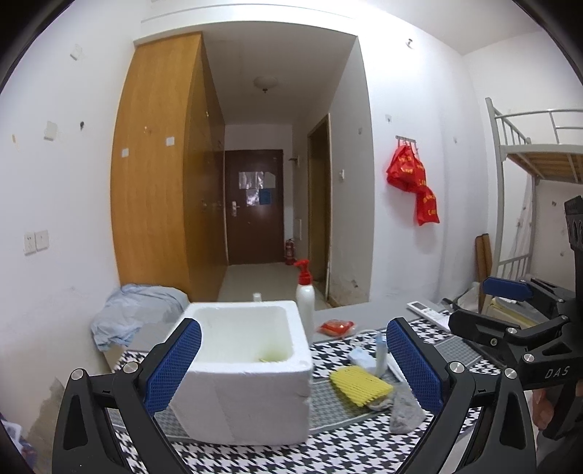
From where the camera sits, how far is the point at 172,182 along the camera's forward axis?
1.246 metres

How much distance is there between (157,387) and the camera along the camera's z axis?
0.202ft

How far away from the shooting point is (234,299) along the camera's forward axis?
2518 mm

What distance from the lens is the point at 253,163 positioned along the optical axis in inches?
144.59

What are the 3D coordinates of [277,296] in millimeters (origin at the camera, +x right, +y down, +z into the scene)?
(-194, 506, 2613)

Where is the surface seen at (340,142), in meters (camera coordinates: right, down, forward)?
(0.432, -1.024, 1.857)

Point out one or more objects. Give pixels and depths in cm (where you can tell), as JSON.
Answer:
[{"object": "checked tabletop", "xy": [328, 449]}, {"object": "blue face mask", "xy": [361, 356], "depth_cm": 41.3}, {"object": "yellow sponge", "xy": [361, 387], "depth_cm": 31.4}, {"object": "grey sock", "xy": [403, 412], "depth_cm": 25.6}, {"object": "white foam box", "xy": [244, 372], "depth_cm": 19.5}]

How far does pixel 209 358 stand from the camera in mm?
348

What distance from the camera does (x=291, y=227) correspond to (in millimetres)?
4039

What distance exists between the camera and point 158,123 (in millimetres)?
1124

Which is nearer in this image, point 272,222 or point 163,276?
point 163,276

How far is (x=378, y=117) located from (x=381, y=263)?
42.14 inches

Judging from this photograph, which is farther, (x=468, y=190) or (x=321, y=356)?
(x=468, y=190)

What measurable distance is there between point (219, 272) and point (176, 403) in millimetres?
2772

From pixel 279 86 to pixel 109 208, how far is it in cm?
230.3

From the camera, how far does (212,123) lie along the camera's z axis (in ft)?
7.182

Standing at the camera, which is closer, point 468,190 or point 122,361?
point 122,361

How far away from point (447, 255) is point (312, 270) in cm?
181.9
